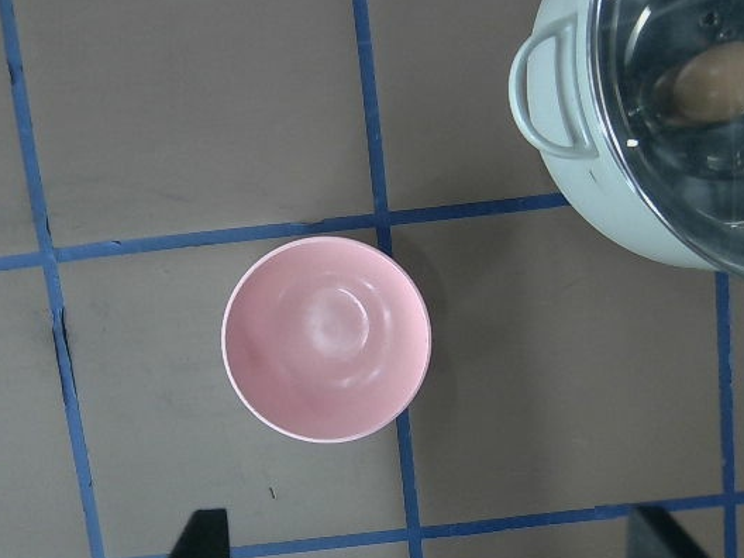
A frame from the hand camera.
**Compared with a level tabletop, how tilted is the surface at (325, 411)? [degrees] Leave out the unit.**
67

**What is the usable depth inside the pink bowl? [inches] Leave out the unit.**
1.8

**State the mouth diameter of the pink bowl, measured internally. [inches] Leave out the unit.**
4.9

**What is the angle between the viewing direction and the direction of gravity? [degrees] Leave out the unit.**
7

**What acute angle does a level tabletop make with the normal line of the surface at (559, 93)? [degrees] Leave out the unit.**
14

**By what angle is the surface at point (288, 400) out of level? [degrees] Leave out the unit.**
66

